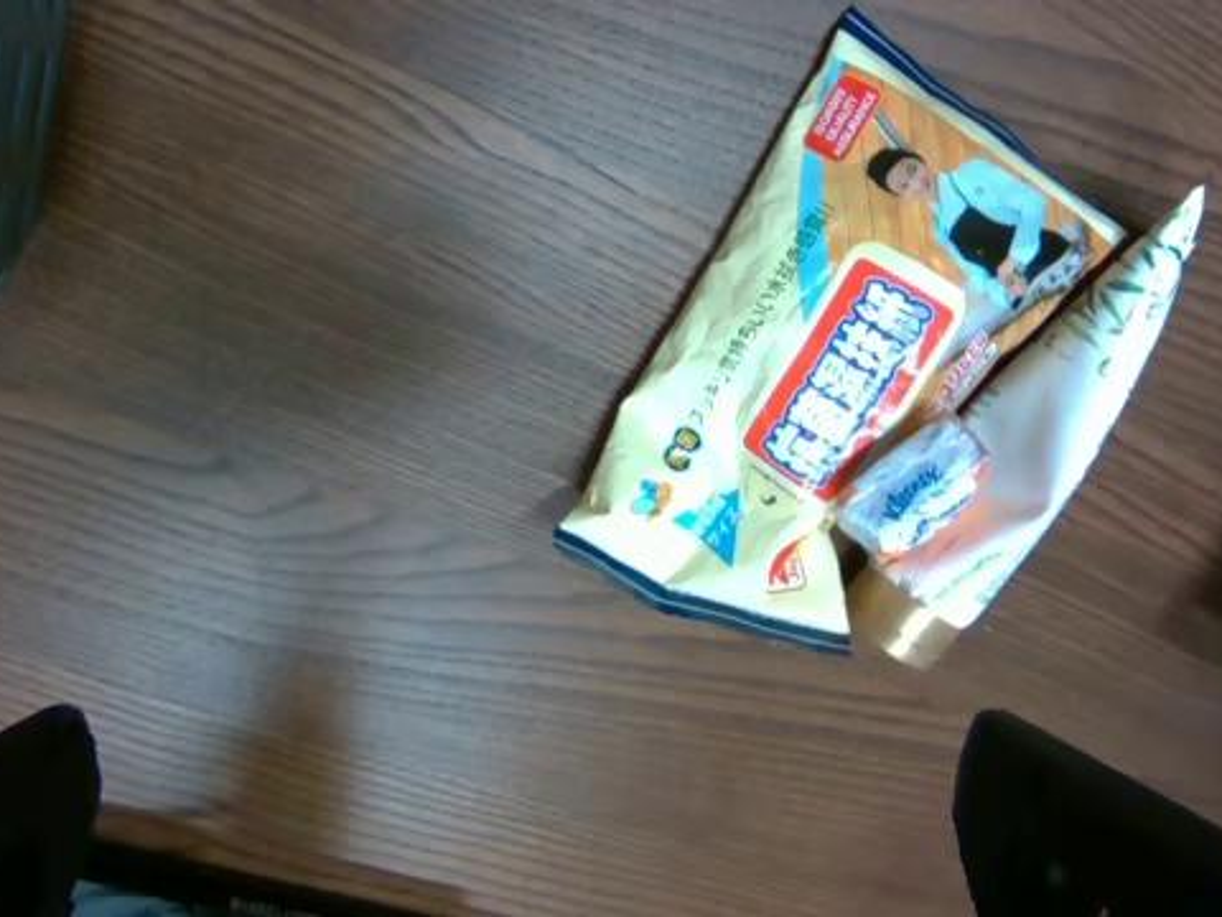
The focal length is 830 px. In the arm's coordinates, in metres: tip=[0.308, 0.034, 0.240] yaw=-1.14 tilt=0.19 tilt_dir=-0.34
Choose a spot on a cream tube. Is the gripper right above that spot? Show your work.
Cream tube: pixel (1039, 416)
Spot straight below the gripper: (433, 348)
Gap right in the picture ~ 0.243 m
Gap up in the picture ~ -0.024 m
Picture right, in the arm's axes = (cos(yaw), sin(yaw)) = (cos(-1.14), sin(-1.14)) = (0.418, -0.909)
Picture up, in the arm's axes = (-sin(yaw), cos(yaw)) = (0.909, 0.418)
Move = gap right * picture right + gap up * picture up = 0.243 * (0.418, -0.909) + (-0.024) * (0.909, 0.418) = (0.080, -0.231) m
New position = tip + move = (0.308, 0.034) + (0.080, -0.231) = (0.388, -0.197) m
Distance to move = sqrt(0.080**2 + (-0.231)**2) = 0.244 m
Lined up (within 0.02 m)? 0.244 >= 0.02, so no
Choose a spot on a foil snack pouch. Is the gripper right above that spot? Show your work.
Foil snack pouch: pixel (910, 245)
Spot straight below the gripper: (433, 348)
Gap right in the picture ~ 0.187 m
Gap up in the picture ~ 0.042 m
Picture right, in the arm's axes = (cos(yaw), sin(yaw)) = (cos(-1.14), sin(-1.14)) = (0.418, -0.909)
Picture up, in the arm's axes = (-sin(yaw), cos(yaw)) = (0.909, 0.418)
Move = gap right * picture right + gap up * picture up = 0.187 * (0.418, -0.909) + 0.042 * (0.909, 0.418) = (0.116, -0.152) m
New position = tip + move = (0.308, 0.034) + (0.116, -0.152) = (0.424, -0.118) m
Distance to move = sqrt(0.116**2 + (-0.152)**2) = 0.191 m
Lined up (within 0.02 m)? 0.191 >= 0.02, so no
